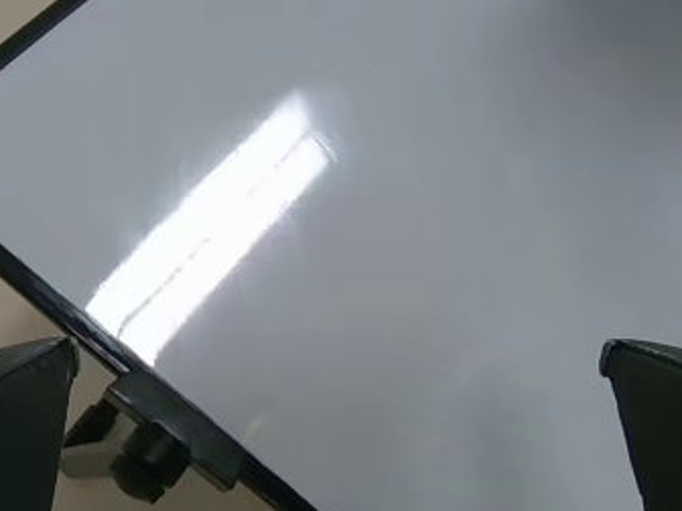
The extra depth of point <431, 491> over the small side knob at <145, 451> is 2.3 cm.
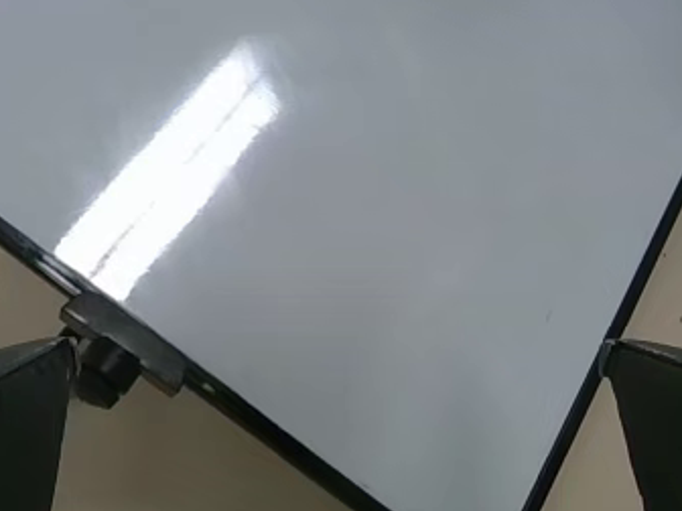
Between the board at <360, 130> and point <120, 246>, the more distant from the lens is the board at <360, 130>.
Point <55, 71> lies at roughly 18.7 cm from the camera.
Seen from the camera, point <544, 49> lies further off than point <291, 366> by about 6.3 cm.
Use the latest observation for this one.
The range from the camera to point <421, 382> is 20.6 cm.
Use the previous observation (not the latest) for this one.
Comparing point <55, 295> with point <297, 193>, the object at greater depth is point <297, 193>.
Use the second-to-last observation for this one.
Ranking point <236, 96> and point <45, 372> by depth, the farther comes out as point <236, 96>.
